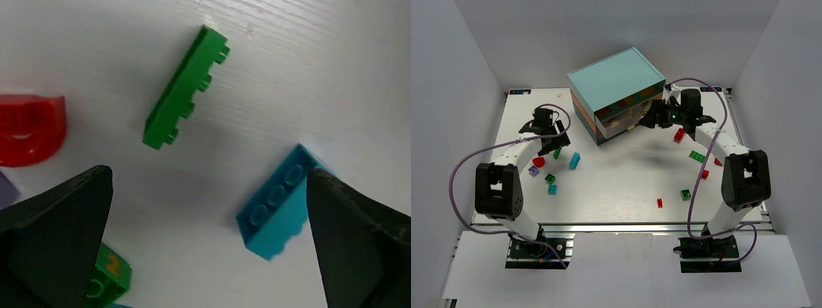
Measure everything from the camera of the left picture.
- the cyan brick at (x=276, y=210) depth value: 20.6 centimetres
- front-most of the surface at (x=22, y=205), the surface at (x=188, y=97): the surface at (x=22, y=205)
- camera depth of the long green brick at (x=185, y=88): 17.4 centimetres
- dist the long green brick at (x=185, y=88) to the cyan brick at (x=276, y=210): 8.6 centimetres
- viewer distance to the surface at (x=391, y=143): 23.0 centimetres
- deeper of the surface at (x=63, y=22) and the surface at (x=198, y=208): the surface at (x=198, y=208)
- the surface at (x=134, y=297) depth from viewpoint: 25.5 centimetres
